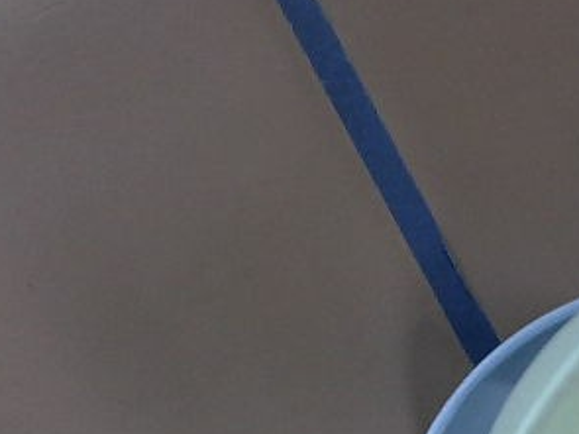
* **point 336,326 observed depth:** 258 mm.
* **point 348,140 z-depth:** 258 mm.
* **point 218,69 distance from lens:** 262 mm.
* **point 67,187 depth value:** 267 mm.
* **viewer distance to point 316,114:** 259 mm.
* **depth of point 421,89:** 255 mm.
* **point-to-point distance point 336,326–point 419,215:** 39 mm.
